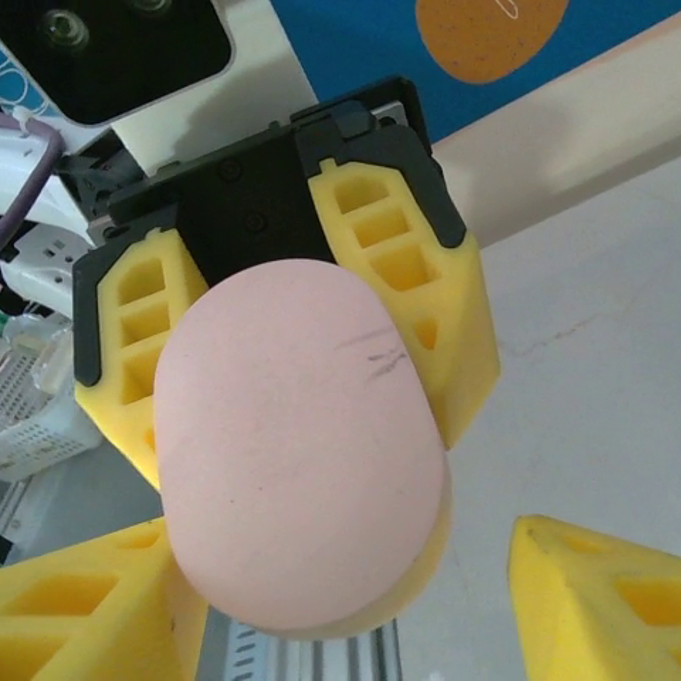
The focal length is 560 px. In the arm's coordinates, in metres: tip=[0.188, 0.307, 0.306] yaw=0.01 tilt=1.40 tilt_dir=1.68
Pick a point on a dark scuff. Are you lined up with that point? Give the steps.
Dark scuff: pixel (386, 369)
Going straight down, the gripper lands at: (364, 539)
Offset right in the image ≈ 0.017 m
Offset up in the image ≈ 0.007 m
Image right, in the arm's axes = (cos(yaw), sin(yaw)) = (cos(0.01), sin(0.01)) = (1.000, 0.010)
Image up, in the arm's axes = (-sin(yaw), cos(yaw)) = (-0.010, 1.000)
Move = offset right × image right + offset up × image up = 0.017 × (1.000, 0.010) + 0.007 × (-0.010, 1.000) = (0.017, 0.007) m
Goal = tip + move = (0.188, 0.307) + (0.017, 0.007) = (0.205, 0.314) m
Length of the move = √(0.017² + 0.007²) = 0.018 m
Lined up (within 0.02 m)? 0.018 < 0.02, so yes
